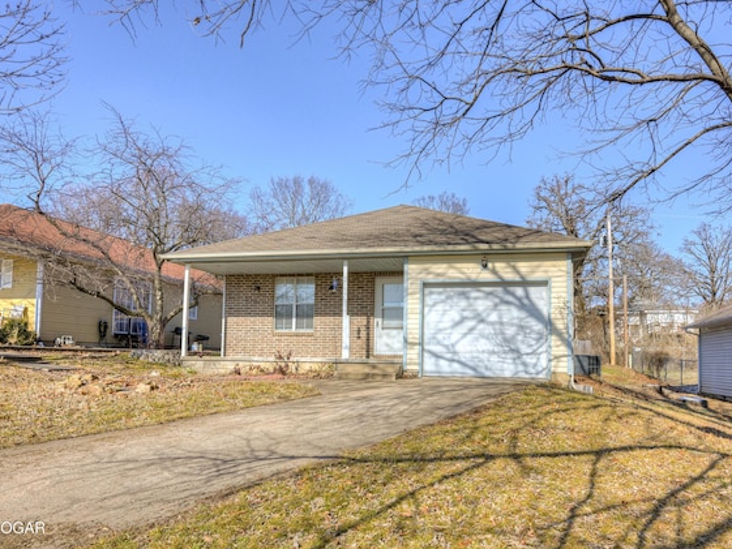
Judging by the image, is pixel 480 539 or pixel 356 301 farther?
pixel 356 301

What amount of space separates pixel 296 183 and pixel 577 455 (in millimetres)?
36740

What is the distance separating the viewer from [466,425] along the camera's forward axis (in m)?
6.47

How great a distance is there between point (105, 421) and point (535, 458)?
5.57 metres

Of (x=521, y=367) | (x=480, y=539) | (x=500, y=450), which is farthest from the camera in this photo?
(x=521, y=367)

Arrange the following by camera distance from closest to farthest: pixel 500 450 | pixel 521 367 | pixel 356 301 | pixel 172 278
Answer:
pixel 500 450, pixel 521 367, pixel 356 301, pixel 172 278

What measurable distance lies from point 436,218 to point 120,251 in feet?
39.9

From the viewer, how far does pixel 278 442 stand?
20.2 ft

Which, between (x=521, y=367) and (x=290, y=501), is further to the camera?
(x=521, y=367)

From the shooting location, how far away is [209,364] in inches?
524

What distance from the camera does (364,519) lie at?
4.01 meters

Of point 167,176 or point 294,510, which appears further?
point 167,176

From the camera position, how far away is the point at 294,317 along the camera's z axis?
1471 centimetres

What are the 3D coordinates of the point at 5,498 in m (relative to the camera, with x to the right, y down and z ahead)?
(-3.02, 1.88, 4.54)

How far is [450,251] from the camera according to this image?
472 inches

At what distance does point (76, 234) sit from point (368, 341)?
31.1 ft

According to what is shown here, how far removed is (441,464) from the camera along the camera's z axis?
5087mm

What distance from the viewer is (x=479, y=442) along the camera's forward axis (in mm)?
5746

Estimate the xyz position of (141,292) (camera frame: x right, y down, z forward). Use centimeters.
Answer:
(-774, 63, 1870)

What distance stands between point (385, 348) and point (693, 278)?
3368cm

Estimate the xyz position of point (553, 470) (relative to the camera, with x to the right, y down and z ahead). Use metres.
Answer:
(1.74, 1.81, 5.00)

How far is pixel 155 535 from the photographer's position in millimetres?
3839

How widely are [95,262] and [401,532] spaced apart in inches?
652
